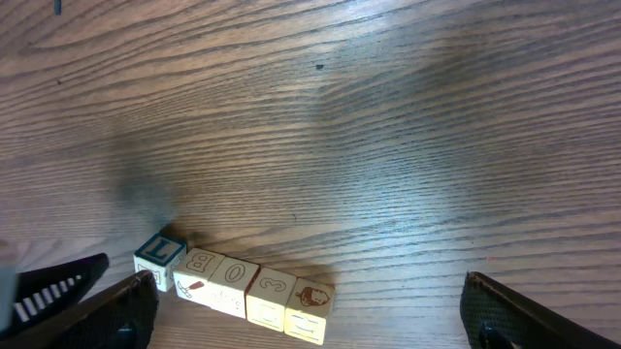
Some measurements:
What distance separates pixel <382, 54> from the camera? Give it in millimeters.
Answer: 160 millimeters
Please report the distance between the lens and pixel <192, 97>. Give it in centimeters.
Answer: 20.4 centimeters
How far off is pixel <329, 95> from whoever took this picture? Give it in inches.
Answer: 7.0 inches
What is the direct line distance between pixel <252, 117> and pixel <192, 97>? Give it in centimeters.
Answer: 4.3 centimeters
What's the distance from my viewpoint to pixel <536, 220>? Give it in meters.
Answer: 0.175 meters
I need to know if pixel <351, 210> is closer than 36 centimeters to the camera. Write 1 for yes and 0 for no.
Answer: 1
